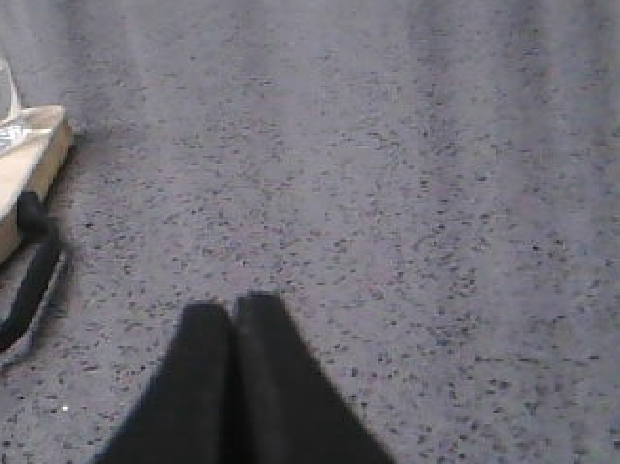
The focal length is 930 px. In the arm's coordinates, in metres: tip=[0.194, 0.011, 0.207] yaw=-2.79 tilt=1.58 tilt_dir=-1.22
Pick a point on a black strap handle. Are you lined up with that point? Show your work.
Black strap handle: pixel (31, 291)
Where the gripper would land if lowered vertically: below the picture
Offset right in the picture ≈ -0.080 m
Offset up in the picture ≈ 0.156 m
Picture right, in the arm's axes = (cos(yaw), sin(yaw)) = (cos(-2.79), sin(-2.79)) = (-0.939, -0.344)
Picture up, in the arm's axes = (-sin(yaw), cos(yaw)) = (0.344, -0.939)
Move = offset right × picture right + offset up × picture up = -0.080 × (-0.939, -0.344) + 0.156 × (0.344, -0.939) = (0.129, -0.119) m
New position = tip + move = (0.194, 0.011) + (0.129, -0.119) = (0.323, -0.108) m
Distance to move = √(0.129² + (-0.119)²) = 0.176 m
Lined up (within 0.02 m)? 0.176 ≥ 0.02, so no
